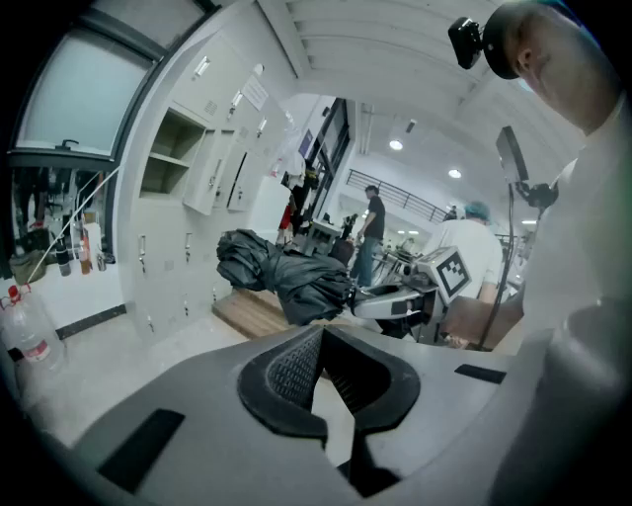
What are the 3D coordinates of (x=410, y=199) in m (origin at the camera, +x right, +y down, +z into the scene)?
(3.901, -2.260, 5.509)

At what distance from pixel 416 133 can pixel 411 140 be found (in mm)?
389

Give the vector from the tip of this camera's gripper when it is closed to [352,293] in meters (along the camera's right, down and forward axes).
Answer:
(0.046, 0.010, 0.115)

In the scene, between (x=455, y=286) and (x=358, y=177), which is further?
(x=358, y=177)

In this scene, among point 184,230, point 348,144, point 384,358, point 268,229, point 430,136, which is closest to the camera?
point 384,358

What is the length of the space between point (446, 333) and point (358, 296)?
17.7cm

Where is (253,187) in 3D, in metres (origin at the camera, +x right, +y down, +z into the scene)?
(-0.529, -0.537, 1.111)

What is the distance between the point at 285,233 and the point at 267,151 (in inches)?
55.32

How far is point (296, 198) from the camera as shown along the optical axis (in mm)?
2193

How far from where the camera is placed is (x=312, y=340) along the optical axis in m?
0.09

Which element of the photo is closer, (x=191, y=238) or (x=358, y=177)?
(x=191, y=238)

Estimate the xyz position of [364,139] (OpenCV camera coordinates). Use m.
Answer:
(1.846, -4.431, 4.889)

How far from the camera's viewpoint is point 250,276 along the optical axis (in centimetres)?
21.0

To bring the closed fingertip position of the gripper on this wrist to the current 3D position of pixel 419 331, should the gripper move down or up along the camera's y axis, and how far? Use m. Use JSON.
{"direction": "down", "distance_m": 0.075}

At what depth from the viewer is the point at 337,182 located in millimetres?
5437

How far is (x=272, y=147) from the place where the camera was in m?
1.07

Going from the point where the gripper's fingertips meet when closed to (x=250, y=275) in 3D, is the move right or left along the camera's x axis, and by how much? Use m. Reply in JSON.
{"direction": "left", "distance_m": 0.109}

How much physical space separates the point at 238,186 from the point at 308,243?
1452 millimetres

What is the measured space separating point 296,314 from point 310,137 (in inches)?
117.75

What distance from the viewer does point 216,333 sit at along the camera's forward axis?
103.3 cm

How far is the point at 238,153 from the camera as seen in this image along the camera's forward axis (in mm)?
819

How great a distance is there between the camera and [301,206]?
224.7 centimetres

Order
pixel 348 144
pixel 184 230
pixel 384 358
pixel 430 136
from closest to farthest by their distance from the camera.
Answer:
pixel 384 358, pixel 184 230, pixel 430 136, pixel 348 144

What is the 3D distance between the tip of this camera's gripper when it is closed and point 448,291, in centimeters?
19.1

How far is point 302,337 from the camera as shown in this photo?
0.09 m

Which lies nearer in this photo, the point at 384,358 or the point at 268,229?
the point at 384,358

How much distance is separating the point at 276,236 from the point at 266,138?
106.1 centimetres
